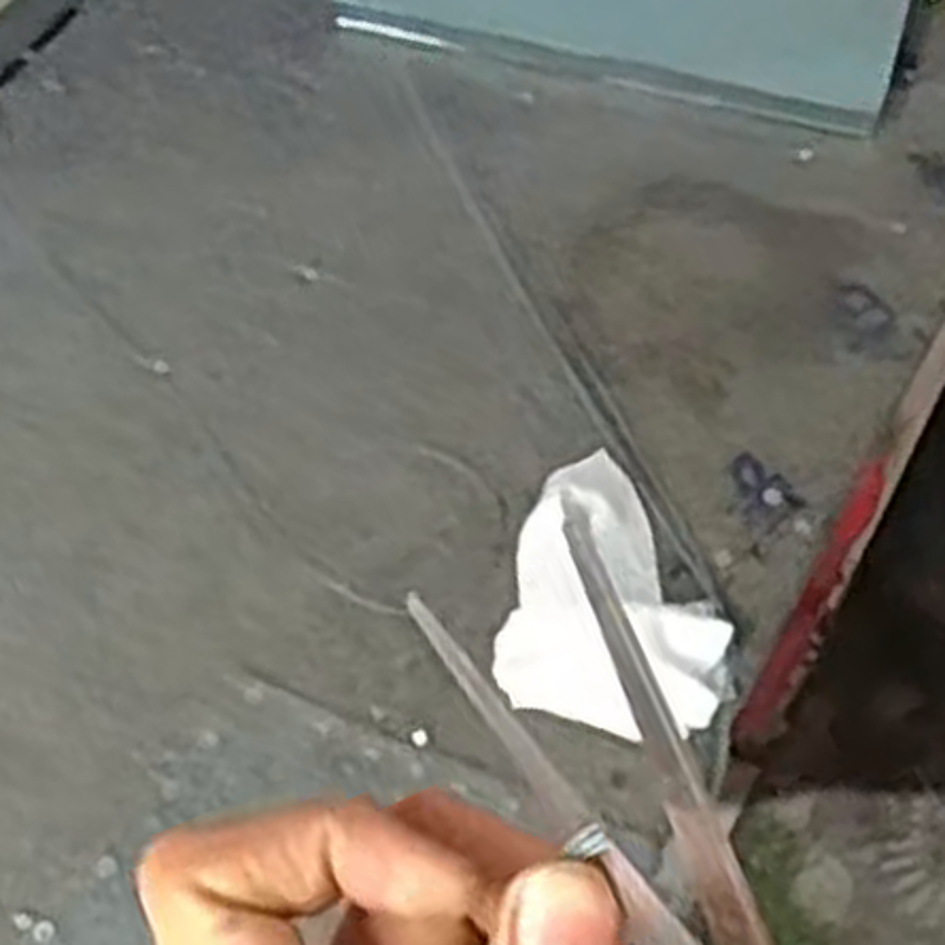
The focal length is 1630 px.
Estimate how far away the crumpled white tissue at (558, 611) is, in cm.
61.3
